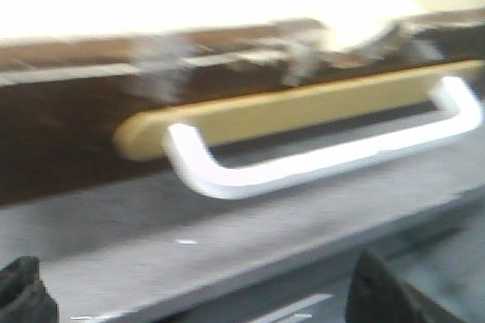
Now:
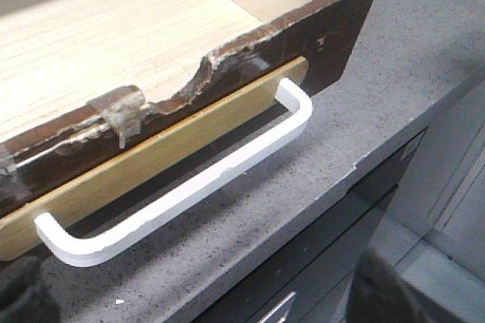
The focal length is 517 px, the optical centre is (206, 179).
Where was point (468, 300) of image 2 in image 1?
out of view
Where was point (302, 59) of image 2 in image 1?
[482, 63]
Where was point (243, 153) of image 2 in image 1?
[401, 139]
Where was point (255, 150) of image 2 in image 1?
[413, 141]
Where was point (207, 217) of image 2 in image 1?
[289, 192]
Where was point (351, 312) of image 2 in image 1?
on the gripper
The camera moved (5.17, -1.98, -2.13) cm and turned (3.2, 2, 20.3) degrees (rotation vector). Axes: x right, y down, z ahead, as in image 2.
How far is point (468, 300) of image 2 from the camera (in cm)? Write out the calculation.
Match in image 1: out of view, so can't triangulate
Depth by eye ≈ 125.6 cm
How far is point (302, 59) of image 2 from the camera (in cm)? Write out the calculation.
Match in image 1: (482, 63)
Lens distortion: small
Corrected for the turn = (482, 63) rotated by (-3.2, -2, -20.3) degrees = (405, 12)
Disparity in x = 405 - 302 = 103 px
Pixels from centre = 405 - 206 = 199 px
Depth = (focal length · move right - pixels from centre · move ahead) / disparity = (517 · 5.17 - 199 · (-2.13)) / 103 = (2672.89 - (-423.87)) / 103 = 3096.76 / 103 = 30.1 cm
